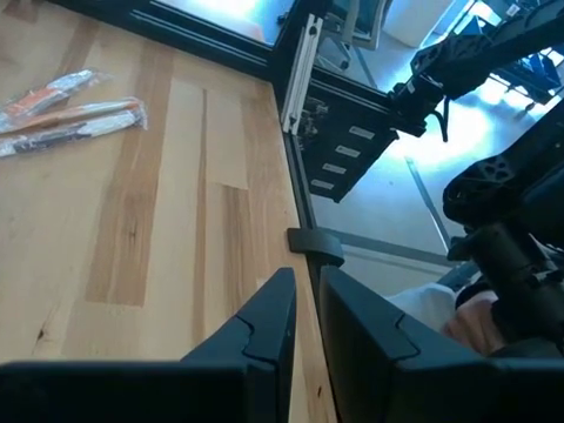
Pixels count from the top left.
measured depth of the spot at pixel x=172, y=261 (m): 0.292
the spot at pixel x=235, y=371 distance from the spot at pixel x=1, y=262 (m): 0.266
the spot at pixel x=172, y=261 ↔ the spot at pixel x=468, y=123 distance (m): 3.783
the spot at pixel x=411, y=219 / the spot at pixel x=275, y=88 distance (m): 1.687
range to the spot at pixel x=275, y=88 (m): 0.543
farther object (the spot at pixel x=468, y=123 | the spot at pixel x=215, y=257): spot at pixel x=468, y=123
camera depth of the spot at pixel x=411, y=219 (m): 2.059
